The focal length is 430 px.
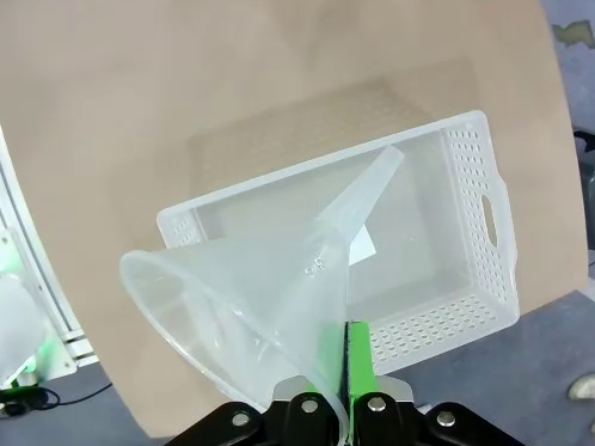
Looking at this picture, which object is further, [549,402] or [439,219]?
[549,402]

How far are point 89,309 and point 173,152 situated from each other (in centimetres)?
19.6

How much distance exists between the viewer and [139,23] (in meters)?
0.372

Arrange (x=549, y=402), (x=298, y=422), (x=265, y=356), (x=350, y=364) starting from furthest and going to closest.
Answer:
(x=549, y=402)
(x=265, y=356)
(x=350, y=364)
(x=298, y=422)

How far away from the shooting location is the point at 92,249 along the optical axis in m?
0.418

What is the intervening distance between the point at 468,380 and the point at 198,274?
168.9 centimetres

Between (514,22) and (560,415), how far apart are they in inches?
76.13

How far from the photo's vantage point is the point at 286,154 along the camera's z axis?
0.411m

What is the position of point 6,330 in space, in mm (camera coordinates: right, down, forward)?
(-398, 140, 484)

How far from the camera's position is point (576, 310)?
149.7cm

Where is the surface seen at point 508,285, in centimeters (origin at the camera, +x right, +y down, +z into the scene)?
(20.3, 5.9, 38.2)

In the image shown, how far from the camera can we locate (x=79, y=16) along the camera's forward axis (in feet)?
1.193

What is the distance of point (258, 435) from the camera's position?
0.308 ft

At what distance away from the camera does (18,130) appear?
38.4 cm

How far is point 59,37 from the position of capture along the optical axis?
0.367m

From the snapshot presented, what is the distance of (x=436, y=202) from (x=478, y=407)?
1505 mm
